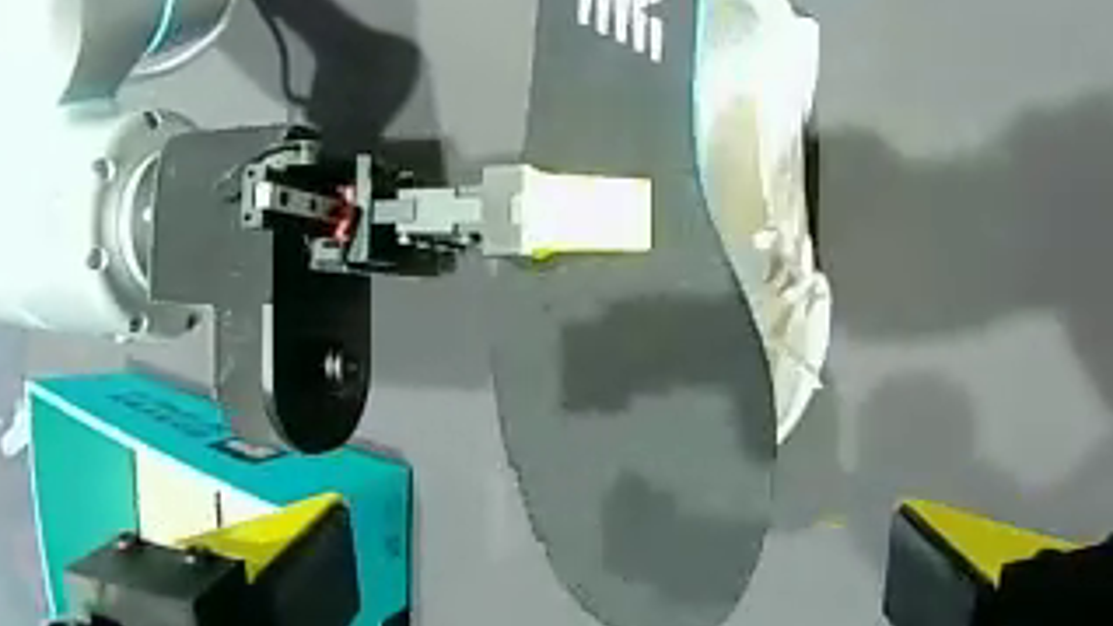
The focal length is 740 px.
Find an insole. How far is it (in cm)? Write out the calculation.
Location: (628, 361)
Endpoints: (493, 279), (718, 246)
Apparent size = √((718 − 493)² + (279 − 246)²) = 227 px
Real size ≈ 7.3 cm
Distance = focal length × real size / apparent size = 740 × 7.3 / 227 = 23.8 cm
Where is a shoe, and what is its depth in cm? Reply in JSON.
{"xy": [754, 75], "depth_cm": 40.1}
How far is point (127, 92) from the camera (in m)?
0.638
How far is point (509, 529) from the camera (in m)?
0.509
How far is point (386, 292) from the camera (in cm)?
54.1
